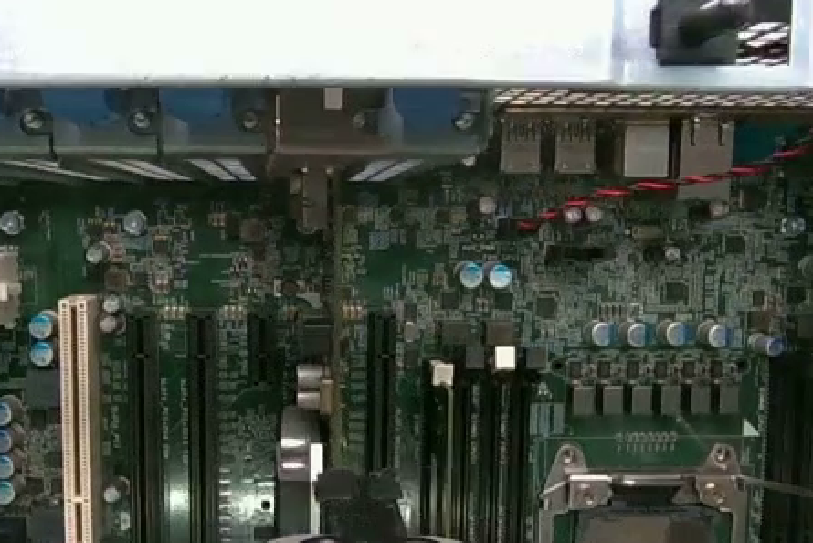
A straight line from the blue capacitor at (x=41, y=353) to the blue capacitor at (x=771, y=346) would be 0.248 metres long.
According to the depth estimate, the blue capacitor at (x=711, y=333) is 0.244 metres from the camera.
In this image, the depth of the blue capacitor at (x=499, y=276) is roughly 0.241 metres.
